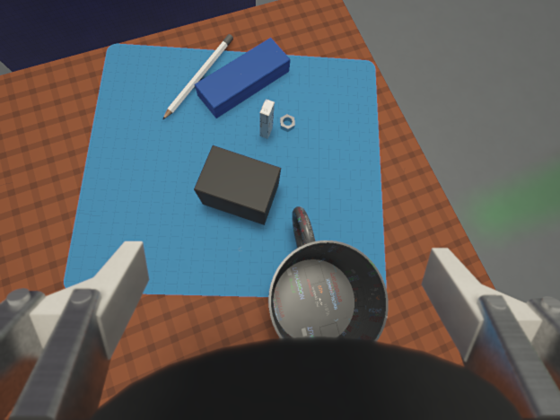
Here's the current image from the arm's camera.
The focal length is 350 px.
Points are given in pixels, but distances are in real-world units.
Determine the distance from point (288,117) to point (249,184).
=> 11.4 cm.
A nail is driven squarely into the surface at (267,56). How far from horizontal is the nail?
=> 90 deg.
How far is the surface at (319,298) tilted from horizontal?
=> 0 deg.
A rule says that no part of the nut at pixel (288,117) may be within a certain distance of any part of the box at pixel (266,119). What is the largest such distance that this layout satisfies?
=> 0.9 cm.
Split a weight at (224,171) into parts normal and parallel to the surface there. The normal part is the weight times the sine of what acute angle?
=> 90 deg.
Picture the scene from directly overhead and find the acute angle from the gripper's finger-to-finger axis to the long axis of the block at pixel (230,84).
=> 39 deg.
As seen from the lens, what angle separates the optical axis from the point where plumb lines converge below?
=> 15 deg.
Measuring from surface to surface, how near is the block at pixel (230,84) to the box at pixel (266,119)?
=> 3.8 cm.
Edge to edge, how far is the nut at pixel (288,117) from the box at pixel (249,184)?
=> 6.4 cm.
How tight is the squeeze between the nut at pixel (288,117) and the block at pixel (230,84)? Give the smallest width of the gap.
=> 4.6 cm.
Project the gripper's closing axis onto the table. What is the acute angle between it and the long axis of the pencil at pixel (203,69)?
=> 59 deg.
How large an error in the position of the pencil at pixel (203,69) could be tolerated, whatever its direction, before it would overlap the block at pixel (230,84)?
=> 0.8 cm.
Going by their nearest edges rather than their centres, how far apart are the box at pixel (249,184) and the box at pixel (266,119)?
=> 4.8 cm.
